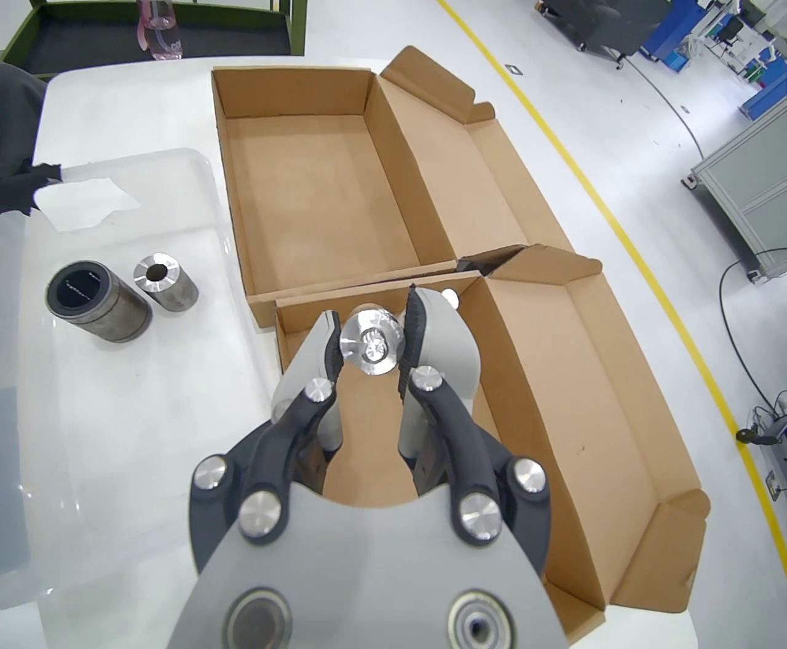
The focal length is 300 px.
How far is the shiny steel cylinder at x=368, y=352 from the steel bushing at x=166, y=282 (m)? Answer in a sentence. The steel bushing at x=166, y=282 lies at a distance from the shiny steel cylinder at x=368, y=352 of about 0.242 metres.
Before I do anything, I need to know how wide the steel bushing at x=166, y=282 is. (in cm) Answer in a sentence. The steel bushing at x=166, y=282 has a width of 3.7 centimetres.
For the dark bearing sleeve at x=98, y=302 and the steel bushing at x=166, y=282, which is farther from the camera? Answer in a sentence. Comparing how far the dark bearing sleeve at x=98, y=302 and the steel bushing at x=166, y=282 are from the camera, the farther is the steel bushing.
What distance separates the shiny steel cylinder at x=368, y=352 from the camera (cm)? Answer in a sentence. The shiny steel cylinder at x=368, y=352 sits 11.5 centimetres from the camera.
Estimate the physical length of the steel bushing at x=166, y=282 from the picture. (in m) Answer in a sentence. The length of the steel bushing at x=166, y=282 is about 0.062 metres.
